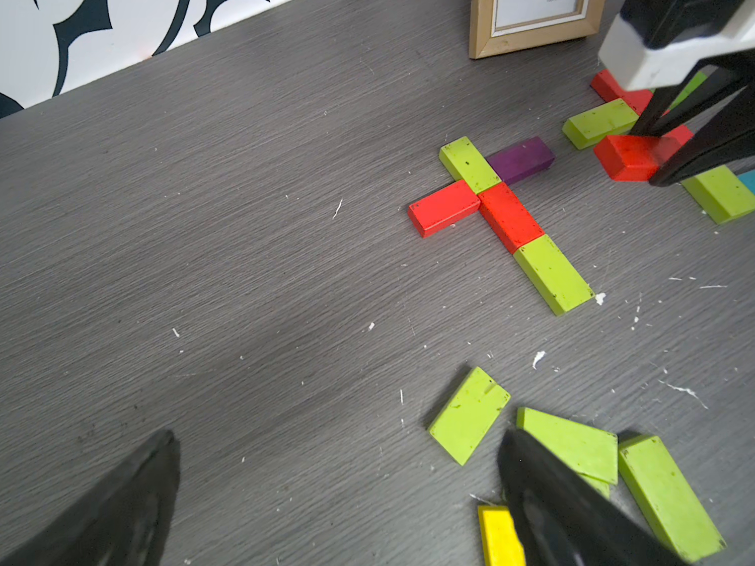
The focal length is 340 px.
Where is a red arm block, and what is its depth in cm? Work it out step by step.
Location: (631, 157)
Endpoints: (642, 136), (648, 180)
Apparent size = √((648 - 642)² + (180 - 136)²) = 44 px
True size ≈ 2.9 cm
Depth = focal length × true size / apparent size = 340 × 2.9 / 44 = 22.4 cm
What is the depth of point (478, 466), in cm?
24.4
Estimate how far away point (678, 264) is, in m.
0.284
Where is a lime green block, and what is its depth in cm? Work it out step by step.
Location: (672, 507)
Endpoints: (643, 514), (689, 486)
Apparent size = √((689 - 643)² + (514 - 486)²) = 54 px
True size ≈ 3.3 cm
Depth = focal length × true size / apparent size = 340 × 3.3 / 54 = 20.8 cm
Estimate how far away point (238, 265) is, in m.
0.327
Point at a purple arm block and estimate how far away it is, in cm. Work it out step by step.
Location: (527, 157)
Endpoints: (495, 172), (548, 148)
Apparent size = √((548 - 495)² + (172 - 148)²) = 58 px
True size ≈ 5.7 cm
Depth = focal length × true size / apparent size = 340 × 5.7 / 58 = 33.4 cm
